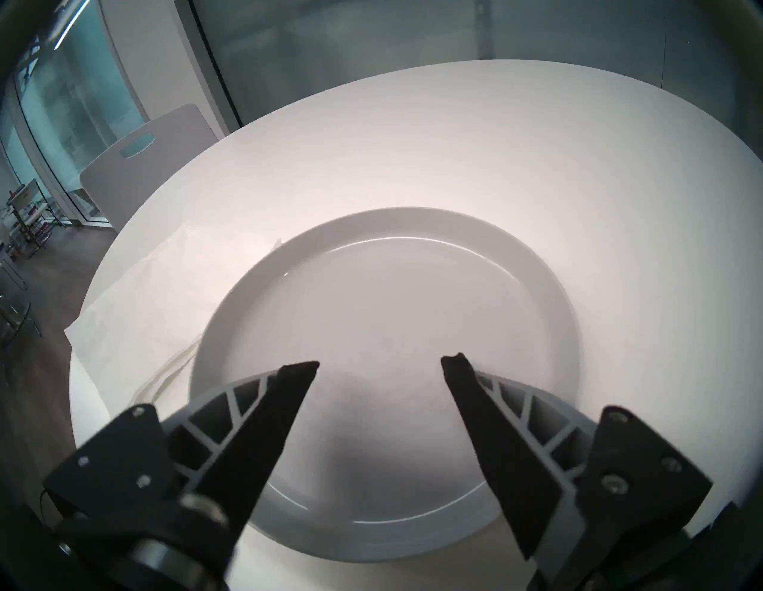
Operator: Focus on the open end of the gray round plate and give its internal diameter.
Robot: approx. 18.3 cm
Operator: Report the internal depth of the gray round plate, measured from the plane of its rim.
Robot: approx. 1.5 cm
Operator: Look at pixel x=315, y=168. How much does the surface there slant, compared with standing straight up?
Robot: approx. 90 degrees
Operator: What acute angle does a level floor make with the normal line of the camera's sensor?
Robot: approx. 48 degrees
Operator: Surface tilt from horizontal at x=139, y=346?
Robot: approx. 1 degree
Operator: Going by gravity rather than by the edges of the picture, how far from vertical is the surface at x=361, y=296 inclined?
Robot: approx. 89 degrees
